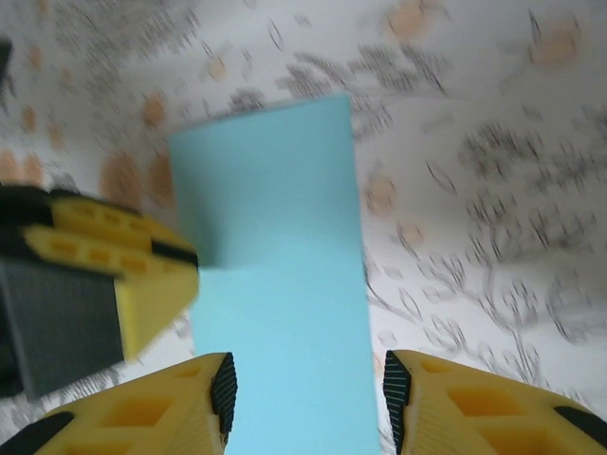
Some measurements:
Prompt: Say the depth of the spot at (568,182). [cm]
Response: 10.9 centimeters, roughly.

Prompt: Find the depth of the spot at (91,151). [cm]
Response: I'd estimate 23.1 centimeters.

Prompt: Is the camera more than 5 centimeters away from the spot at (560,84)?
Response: yes

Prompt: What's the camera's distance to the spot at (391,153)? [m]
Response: Roughly 0.136 meters from the viewpoint.

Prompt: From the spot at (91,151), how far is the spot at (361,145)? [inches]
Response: Just about 7.1 inches.

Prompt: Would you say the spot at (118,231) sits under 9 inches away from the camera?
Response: yes

